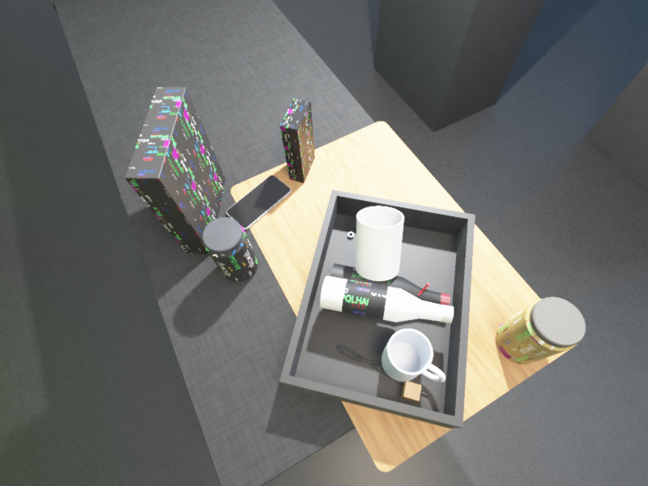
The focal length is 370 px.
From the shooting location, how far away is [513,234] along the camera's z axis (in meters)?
1.661

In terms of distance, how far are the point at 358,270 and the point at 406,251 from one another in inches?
5.81

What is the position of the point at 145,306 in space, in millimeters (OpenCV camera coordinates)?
(-756, 269, 1556)

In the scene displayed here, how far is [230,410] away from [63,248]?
1.487 meters

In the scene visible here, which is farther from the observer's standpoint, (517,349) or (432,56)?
(432,56)

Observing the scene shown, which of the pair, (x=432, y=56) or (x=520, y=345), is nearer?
(x=520, y=345)

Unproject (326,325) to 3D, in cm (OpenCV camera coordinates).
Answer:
(0.4, 16.3, 72.8)

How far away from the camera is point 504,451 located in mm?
1274

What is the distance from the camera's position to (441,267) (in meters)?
0.777

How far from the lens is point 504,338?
667mm

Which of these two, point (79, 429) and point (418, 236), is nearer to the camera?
point (418, 236)

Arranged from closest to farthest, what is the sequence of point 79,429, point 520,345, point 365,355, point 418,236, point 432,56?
point 520,345
point 365,355
point 418,236
point 79,429
point 432,56

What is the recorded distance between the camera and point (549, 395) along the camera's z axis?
4.432ft

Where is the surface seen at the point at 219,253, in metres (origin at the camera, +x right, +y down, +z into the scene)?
(-0.186, 0.018, 0.657)

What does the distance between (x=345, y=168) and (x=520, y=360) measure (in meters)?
0.554

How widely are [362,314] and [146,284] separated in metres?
1.266

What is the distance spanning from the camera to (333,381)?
680mm

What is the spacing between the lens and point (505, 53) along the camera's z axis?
1708 mm

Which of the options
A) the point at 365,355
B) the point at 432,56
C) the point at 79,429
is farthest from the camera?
the point at 432,56

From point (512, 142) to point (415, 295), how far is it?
1579 mm

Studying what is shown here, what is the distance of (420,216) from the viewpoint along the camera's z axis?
2.557ft

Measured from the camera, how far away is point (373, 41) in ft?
7.610

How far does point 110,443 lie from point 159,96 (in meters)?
1.277
